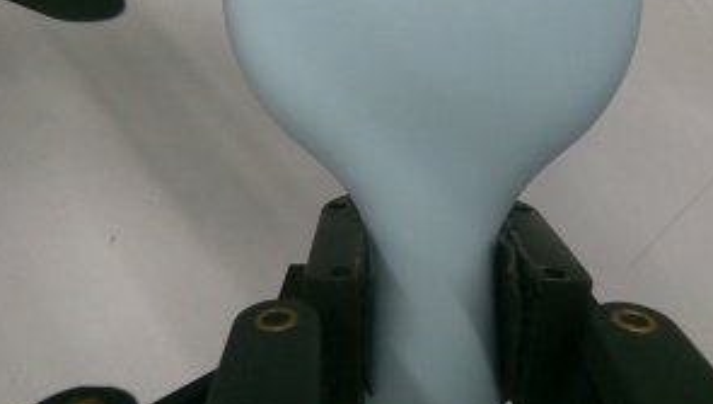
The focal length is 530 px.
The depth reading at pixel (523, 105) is 3.0 in.
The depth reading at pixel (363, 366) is 3.1 in.
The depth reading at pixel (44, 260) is 7.7 in.
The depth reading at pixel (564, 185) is 7.6 in.
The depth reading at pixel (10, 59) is 9.5 in.
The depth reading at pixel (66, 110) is 8.9 in.
